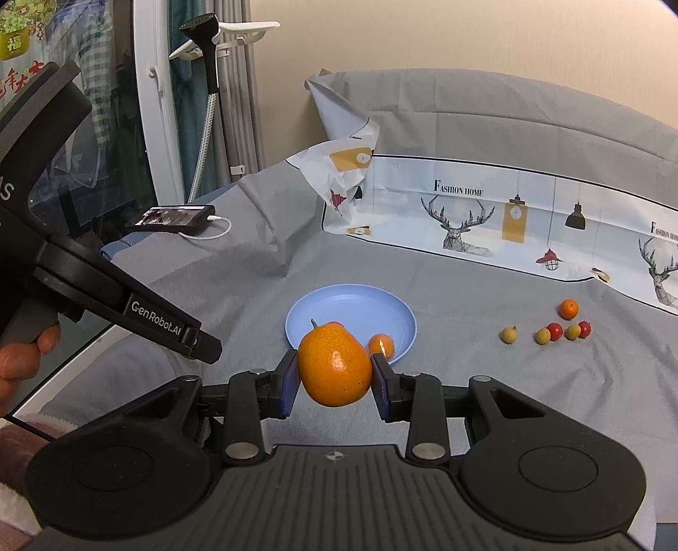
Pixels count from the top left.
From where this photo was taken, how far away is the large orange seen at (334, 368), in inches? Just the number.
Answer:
4.7
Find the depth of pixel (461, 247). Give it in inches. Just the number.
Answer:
27.8
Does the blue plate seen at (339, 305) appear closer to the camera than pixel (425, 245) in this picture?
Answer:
Yes
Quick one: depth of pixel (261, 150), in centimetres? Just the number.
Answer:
116.1
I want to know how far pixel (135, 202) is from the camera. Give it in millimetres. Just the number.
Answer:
1605
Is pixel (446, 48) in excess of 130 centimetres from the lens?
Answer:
No
